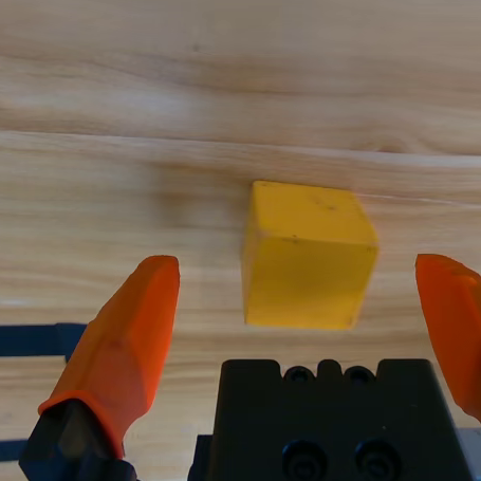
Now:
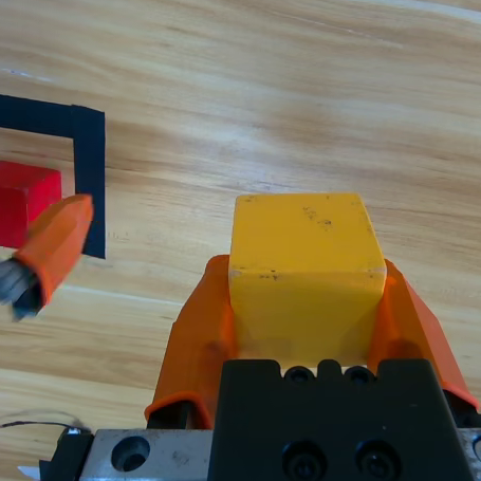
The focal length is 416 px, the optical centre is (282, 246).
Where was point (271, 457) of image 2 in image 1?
on the gripper
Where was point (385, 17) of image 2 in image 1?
[471, 179]
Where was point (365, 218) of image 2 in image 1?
moved
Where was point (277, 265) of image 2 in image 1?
moved
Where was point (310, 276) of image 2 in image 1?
moved
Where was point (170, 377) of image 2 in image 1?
on the gripper
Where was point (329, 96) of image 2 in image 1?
[395, 271]
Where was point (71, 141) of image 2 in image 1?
[61, 358]
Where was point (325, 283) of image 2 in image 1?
moved
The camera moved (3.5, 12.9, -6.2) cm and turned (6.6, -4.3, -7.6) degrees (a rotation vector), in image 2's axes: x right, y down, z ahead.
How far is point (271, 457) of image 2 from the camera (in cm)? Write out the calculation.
Same point in image 1: it moves with the camera, so can't triangulate
Depth ≈ 6.7 cm
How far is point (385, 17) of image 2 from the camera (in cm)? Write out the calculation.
Same point in image 1: (471, 179)
Lens distortion: small
Without the rotation = (471, 179) rotated by (-6.6, 4.3, 7.6) degrees = (513, 254)
Parallax in y = 254 - 17 = 237 px
Pixels from centre = 254 - 246 = 8 px
Depth = (focal length * move down - pixels from centre * move ahead) / parallax = (416 * 12.9 - 8 * (-6.2)) / 237 = (5366.4 - (-49.6)) / 237 = 5416 / 237 = 22.9 cm
